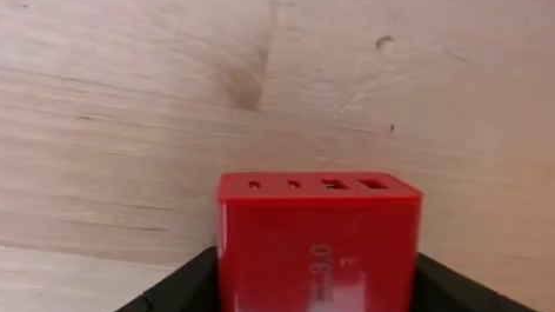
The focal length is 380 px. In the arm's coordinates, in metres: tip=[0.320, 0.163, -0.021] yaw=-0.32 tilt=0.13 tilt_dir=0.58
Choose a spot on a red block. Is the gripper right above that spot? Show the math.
Red block: at (320, 287)
Going straight down, the gripper lands at: (312, 262)
Error right in the picture ≈ -0.003 m
Error up in the picture ≈ 0.006 m, after correcting for the viewing angle (in raw pixels, the point is below the landing spot)
Picture right, in the arm's axes = (cos(yaw), sin(yaw)) = (cos(-0.32), sin(-0.32)) = (0.949, -0.315)
Picture up, in the arm's axes = (-sin(yaw), cos(yaw)) = (0.315, 0.949)
Move = error right * picture right + error up * picture up = -0.003 * (0.949, -0.315) + 0.006 * (0.315, 0.949) = (-0.001, 0.007) m
Goal = tip + move = (0.320, 0.163) + (-0.001, 0.007) = (0.319, 0.170) m
Length of the move = sqrt((-0.001)^2 + 0.007^2) = 0.007 m
Lined up (within 0.02 m)? 0.007 < 0.02, so yes
